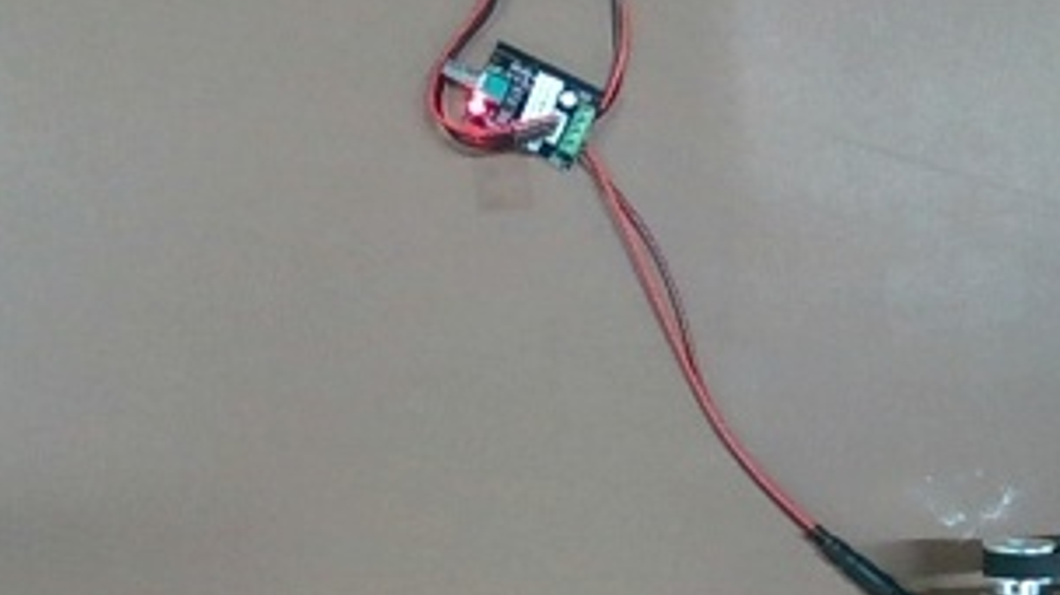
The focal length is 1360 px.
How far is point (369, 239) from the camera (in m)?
0.57
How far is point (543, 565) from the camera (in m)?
0.59
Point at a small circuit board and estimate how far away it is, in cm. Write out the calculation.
Pixel: (519, 92)
Opposite edges: (476, 77), (589, 133)
Size in the image = √((589 - 476)² + (133 - 77)²) = 126 px
Physical size ≈ 5.1 cm
Depth = focal length · physical size / size in the image = 1360 · 5.1 / 126 = 55.0 cm
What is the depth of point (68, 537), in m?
0.58
